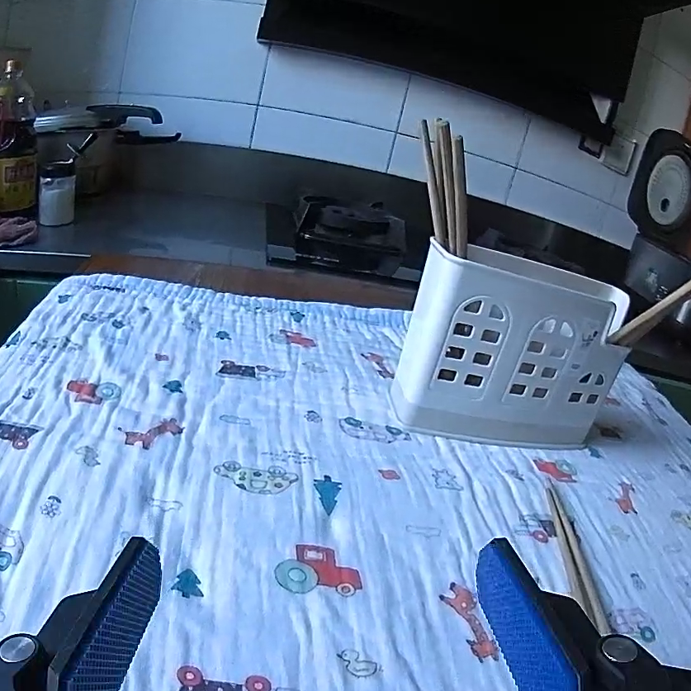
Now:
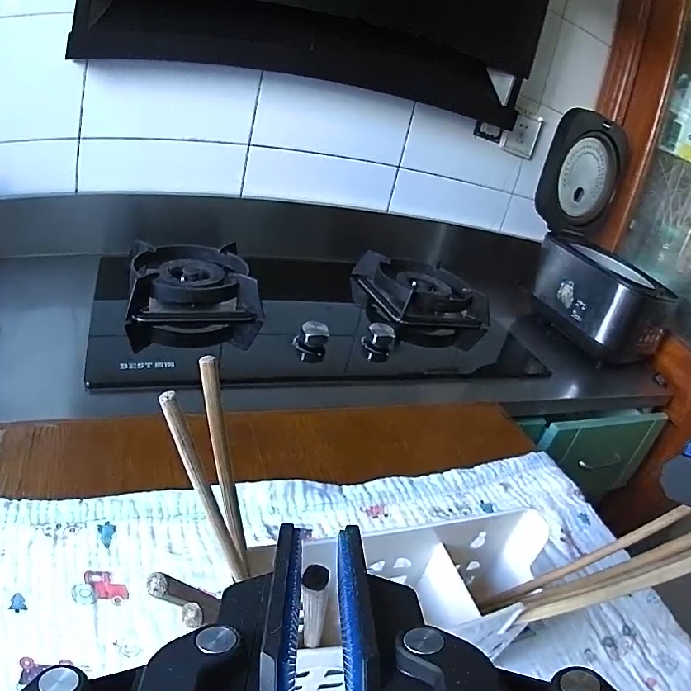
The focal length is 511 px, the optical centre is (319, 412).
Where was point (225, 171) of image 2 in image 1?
[375, 151]
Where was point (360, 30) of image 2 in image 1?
[489, 49]
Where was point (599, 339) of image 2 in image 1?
[678, 320]
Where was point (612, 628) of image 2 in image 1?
[687, 461]
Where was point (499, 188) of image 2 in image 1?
[598, 198]
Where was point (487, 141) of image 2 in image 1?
[590, 155]
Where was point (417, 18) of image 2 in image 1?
[533, 43]
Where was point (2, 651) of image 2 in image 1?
[205, 354]
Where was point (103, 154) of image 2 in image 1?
[276, 121]
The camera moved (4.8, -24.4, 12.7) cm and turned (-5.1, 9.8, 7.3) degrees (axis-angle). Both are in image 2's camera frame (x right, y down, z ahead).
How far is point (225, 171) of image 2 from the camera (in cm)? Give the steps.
In image 1: (375, 151)
Lens distortion: too large to triangulate
Depth by eye ≈ 90.9 cm
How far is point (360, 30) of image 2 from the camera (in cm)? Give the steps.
In image 1: (489, 49)
Lens distortion: too large to triangulate
Depth by eye ≈ 74.9 cm
